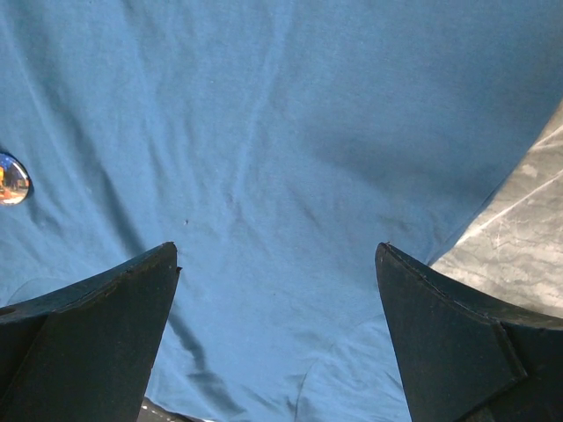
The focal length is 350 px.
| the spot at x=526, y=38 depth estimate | 159 mm |
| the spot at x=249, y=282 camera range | 271 mm |
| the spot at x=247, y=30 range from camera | 190 mm |
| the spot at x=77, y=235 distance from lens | 299 mm |
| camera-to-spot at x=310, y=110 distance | 200 mm |
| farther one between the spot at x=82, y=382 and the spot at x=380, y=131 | the spot at x=380, y=131 |
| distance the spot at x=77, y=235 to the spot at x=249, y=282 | 160 mm |
